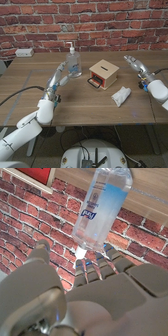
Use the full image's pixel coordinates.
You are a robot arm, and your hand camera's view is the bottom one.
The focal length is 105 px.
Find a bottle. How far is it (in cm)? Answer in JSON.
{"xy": [100, 205], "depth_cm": 24.6}
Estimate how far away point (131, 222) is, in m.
0.551
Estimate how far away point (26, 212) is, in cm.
74.8
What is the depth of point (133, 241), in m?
0.564
